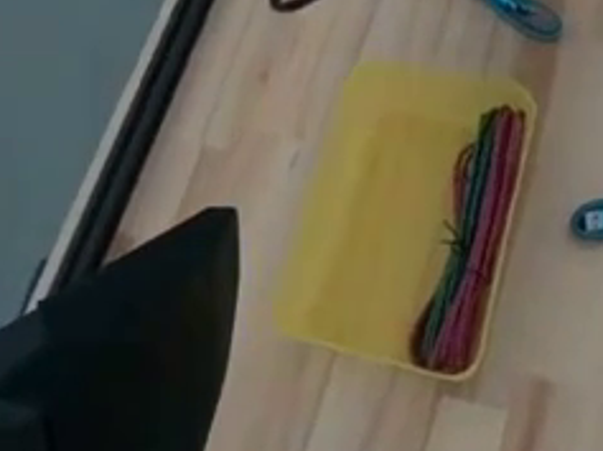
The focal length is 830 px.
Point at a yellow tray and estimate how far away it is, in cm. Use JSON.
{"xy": [375, 212], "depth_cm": 56.7}
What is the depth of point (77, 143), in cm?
163.8
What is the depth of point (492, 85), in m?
0.597
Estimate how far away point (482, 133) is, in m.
0.542
